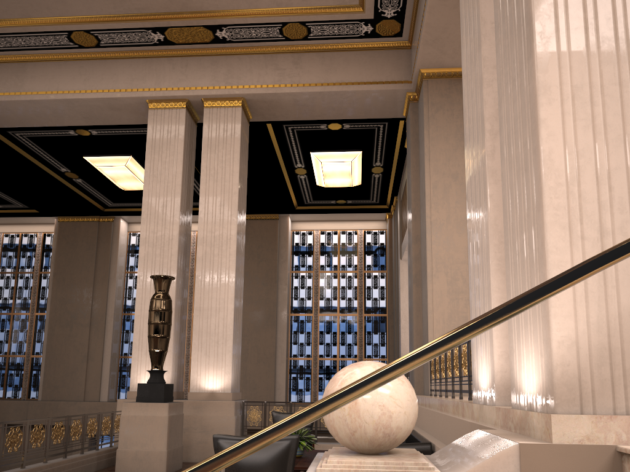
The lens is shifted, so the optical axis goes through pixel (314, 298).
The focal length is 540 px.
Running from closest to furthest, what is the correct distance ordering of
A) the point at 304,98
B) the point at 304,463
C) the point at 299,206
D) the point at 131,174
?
the point at 304,463
the point at 304,98
the point at 131,174
the point at 299,206

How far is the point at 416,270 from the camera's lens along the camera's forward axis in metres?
9.06

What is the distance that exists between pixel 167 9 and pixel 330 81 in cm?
292

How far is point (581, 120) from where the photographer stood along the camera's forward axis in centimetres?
262

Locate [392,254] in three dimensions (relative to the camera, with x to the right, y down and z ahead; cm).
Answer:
(228, -130, 1597)

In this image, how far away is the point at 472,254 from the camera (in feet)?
13.6

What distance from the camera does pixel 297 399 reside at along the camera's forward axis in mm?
16148

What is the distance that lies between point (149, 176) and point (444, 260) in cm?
540

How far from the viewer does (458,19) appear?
25.1 feet

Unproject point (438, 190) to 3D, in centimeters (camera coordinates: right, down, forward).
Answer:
(194, -170, 853)

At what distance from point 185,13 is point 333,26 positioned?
2464 millimetres

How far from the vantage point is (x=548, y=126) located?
2625 mm

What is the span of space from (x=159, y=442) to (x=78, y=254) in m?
11.2

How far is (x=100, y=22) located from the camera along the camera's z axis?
9.16 meters

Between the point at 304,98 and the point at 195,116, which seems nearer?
the point at 304,98

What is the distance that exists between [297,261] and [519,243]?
1402 cm

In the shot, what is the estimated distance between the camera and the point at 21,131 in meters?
11.6

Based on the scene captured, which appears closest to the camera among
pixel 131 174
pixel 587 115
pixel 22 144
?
pixel 587 115

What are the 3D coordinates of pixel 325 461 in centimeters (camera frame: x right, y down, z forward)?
(5, 79, 260)

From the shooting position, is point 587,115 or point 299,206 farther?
point 299,206

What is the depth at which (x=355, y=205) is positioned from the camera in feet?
52.5

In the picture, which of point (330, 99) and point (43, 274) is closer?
point (330, 99)

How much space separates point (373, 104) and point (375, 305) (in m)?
7.52
